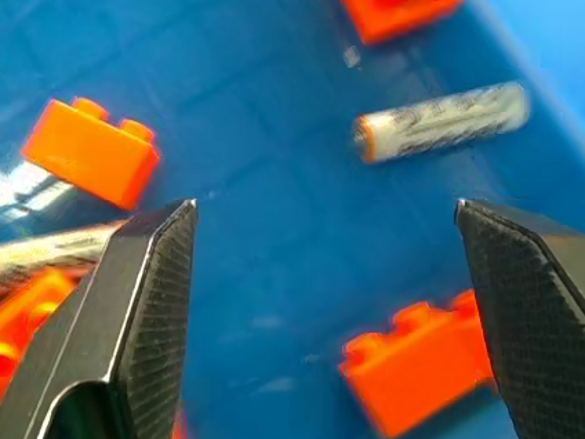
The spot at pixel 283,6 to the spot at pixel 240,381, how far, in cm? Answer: roughly 10.8 centimeters
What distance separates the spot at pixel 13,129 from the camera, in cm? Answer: Maybe 15.1 centimeters.
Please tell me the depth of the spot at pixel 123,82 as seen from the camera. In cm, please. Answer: Roughly 15.5 centimeters.
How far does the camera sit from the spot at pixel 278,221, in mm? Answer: The depth is 151 millimeters.
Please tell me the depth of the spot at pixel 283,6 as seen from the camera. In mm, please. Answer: About 161 millimeters from the camera.
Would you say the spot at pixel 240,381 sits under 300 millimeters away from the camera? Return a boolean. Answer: true
